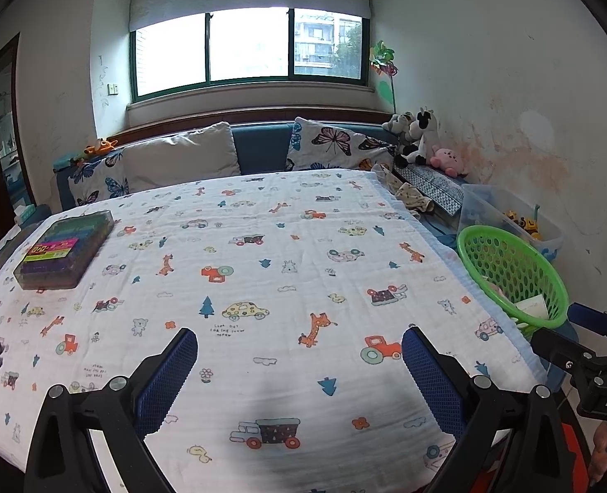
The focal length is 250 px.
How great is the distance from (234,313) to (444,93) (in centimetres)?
155.8

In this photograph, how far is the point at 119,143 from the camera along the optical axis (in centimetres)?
129.7

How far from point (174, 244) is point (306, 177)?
381mm

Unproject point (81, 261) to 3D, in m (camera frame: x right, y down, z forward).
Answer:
(-0.382, 0.020, 0.314)

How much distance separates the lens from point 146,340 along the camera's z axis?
0.740ft

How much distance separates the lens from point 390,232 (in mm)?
419

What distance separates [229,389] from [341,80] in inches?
91.68

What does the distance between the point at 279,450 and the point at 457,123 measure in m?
1.532

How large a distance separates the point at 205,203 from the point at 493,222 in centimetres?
91.0

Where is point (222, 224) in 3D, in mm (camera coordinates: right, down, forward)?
(-142, -40, 434)

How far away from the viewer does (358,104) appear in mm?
1881

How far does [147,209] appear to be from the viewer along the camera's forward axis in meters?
0.493

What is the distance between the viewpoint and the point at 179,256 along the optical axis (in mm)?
354

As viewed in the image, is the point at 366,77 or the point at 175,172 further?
the point at 366,77

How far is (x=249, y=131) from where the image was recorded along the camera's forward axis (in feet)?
4.037

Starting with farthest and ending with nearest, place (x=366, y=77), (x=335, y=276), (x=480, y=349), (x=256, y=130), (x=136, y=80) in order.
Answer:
(x=366, y=77) > (x=136, y=80) > (x=256, y=130) > (x=335, y=276) > (x=480, y=349)

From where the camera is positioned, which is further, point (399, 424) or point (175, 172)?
point (175, 172)

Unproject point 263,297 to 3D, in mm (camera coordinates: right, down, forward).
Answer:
(-46, 59, 291)

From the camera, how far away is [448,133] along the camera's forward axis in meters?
1.187

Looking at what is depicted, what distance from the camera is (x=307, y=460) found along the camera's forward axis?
0.468 ft

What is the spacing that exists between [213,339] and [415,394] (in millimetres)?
206

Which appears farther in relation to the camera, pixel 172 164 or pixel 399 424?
pixel 172 164

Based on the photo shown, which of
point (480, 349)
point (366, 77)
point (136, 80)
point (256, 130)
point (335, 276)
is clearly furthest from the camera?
point (366, 77)
